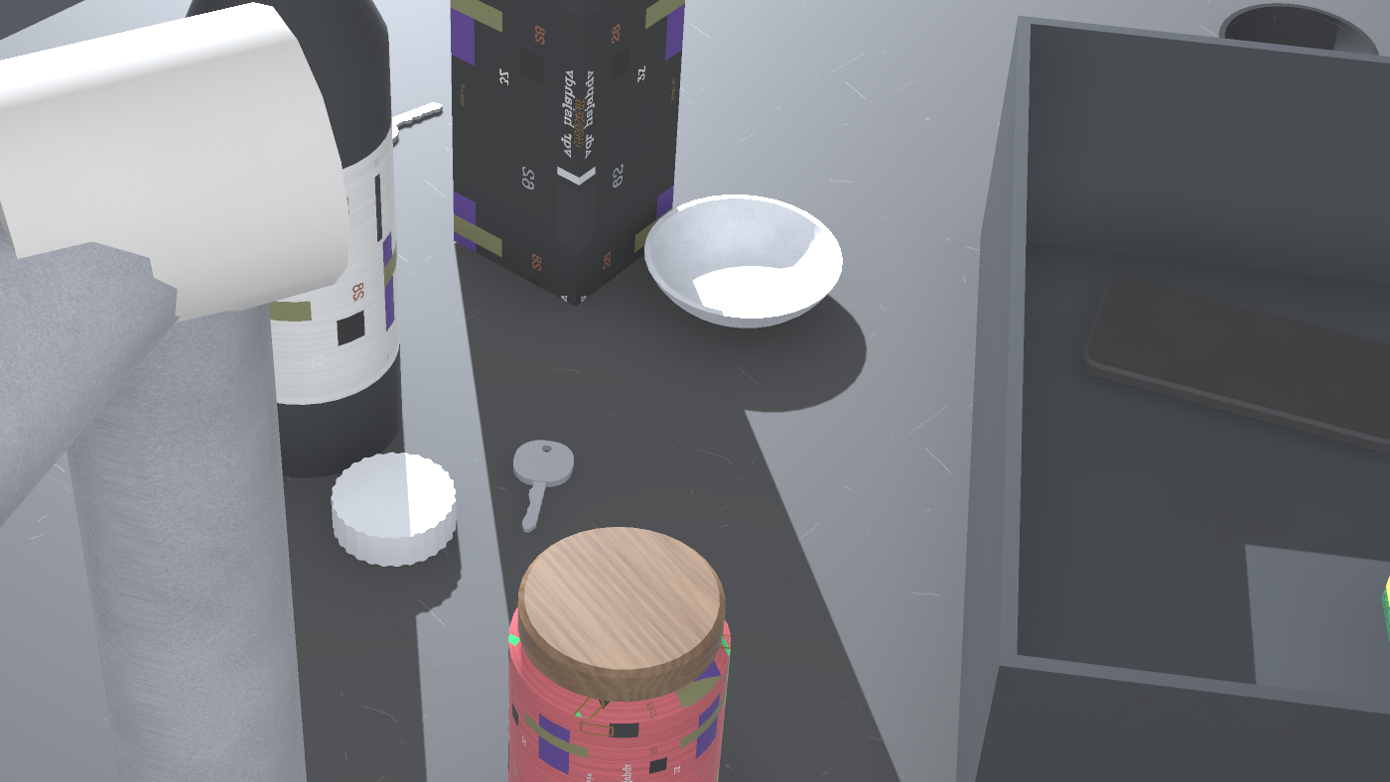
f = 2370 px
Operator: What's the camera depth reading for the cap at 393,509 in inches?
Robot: 36.5
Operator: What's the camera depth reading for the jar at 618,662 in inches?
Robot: 29.1
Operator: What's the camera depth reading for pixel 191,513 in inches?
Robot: 20.5
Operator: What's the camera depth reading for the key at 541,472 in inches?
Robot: 38.0
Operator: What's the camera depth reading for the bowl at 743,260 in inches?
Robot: 42.3
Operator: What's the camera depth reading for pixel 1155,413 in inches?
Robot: 39.9
